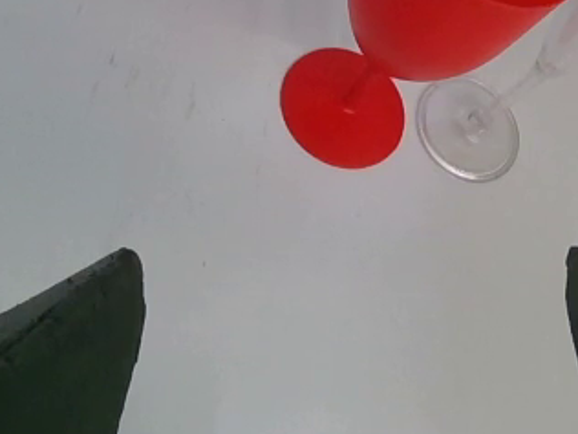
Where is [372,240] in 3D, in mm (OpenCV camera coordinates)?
(46, 13, 389)

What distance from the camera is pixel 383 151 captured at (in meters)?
0.404

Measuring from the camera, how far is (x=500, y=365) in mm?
387

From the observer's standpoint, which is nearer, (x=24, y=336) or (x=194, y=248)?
(x=24, y=336)

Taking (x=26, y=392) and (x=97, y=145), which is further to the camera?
(x=97, y=145)

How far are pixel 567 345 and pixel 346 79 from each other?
7.89 inches

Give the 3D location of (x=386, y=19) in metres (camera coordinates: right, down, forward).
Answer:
(0.039, -0.078, 0.274)

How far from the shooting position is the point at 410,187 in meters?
0.404

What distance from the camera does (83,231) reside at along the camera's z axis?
0.351 m

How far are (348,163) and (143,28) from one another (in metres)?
0.133

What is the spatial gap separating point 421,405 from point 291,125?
16.4 cm

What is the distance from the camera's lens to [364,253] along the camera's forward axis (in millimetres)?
385

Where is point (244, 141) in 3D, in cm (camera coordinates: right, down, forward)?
(-2.3, -4.1, 38.5)

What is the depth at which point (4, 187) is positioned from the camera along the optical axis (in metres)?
0.347

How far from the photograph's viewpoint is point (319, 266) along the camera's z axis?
377 millimetres

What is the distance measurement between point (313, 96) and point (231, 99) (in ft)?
0.153

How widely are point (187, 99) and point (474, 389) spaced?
21.8 cm

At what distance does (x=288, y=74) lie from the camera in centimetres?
40.2

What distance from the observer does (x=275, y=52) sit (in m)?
0.406

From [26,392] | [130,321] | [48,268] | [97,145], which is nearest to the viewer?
[26,392]

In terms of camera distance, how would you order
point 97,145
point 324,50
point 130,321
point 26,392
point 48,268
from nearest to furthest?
point 26,392 → point 130,321 → point 48,268 → point 97,145 → point 324,50

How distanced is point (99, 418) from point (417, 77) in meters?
0.218
